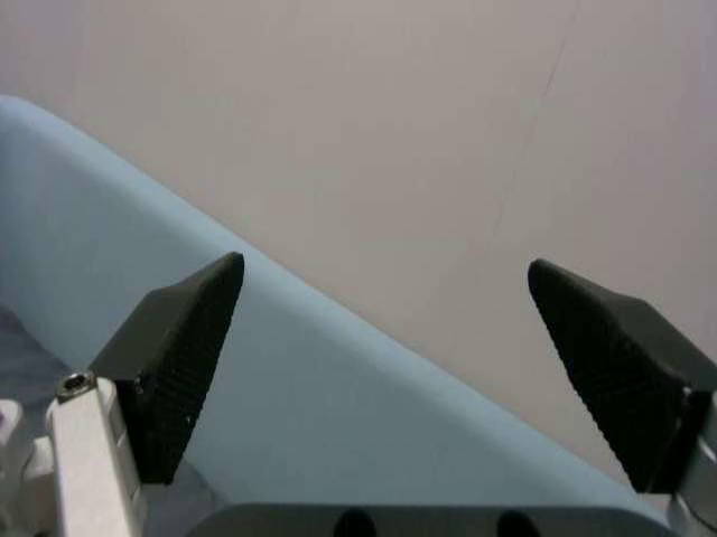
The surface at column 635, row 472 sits 0.082 m from the camera.
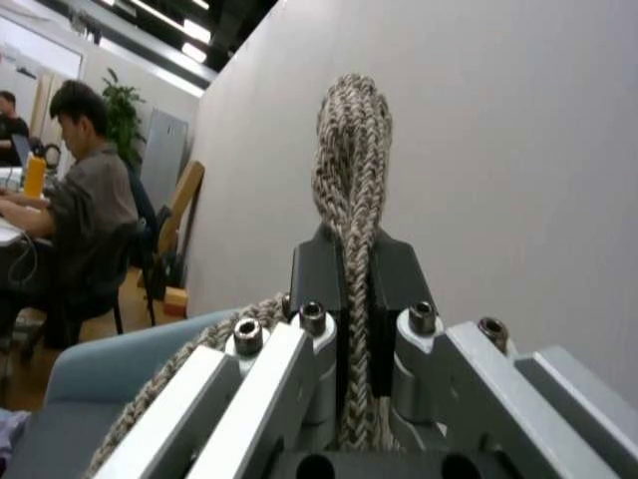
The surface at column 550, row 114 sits 0.540 m from the camera.
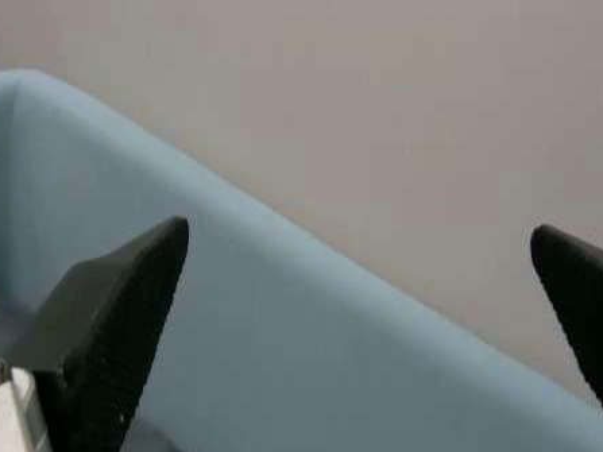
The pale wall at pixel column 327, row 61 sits 0.799 m from the camera.
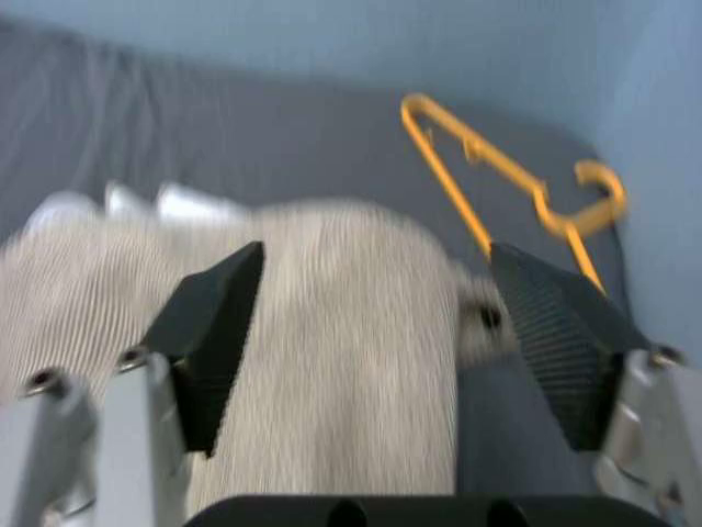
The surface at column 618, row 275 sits 0.384 m from the camera.
